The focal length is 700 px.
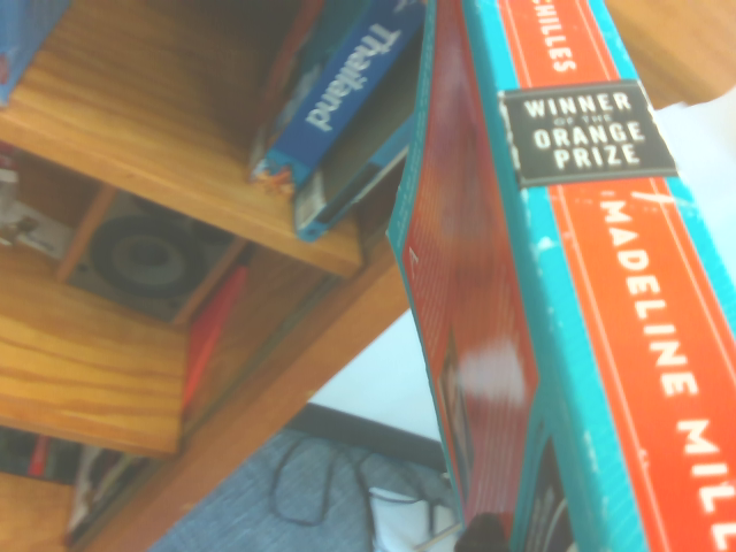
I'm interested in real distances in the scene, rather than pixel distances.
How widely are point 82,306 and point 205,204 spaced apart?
1.043ft

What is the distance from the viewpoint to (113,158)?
421 millimetres

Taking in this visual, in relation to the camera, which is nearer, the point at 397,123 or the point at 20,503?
the point at 397,123

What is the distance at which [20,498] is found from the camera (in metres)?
0.85

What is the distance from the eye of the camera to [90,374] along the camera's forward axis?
665 millimetres

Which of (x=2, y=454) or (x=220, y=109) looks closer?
(x=220, y=109)

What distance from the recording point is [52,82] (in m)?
0.42

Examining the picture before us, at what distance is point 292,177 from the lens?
0.48 meters

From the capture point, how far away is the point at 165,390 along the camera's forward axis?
704mm

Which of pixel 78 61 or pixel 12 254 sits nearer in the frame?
pixel 78 61

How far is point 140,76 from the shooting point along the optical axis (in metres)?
0.48

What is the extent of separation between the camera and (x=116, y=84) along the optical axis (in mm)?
460

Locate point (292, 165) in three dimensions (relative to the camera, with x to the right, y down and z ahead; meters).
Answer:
(-0.052, -0.070, 0.469)

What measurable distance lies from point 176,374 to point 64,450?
28.0cm

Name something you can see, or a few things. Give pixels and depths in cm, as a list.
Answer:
- blue book (340, 82): 42.4 cm

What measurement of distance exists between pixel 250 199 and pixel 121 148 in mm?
87

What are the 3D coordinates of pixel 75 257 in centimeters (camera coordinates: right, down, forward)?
(-26.7, -1.1, 63.7)

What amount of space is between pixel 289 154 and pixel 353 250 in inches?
3.17
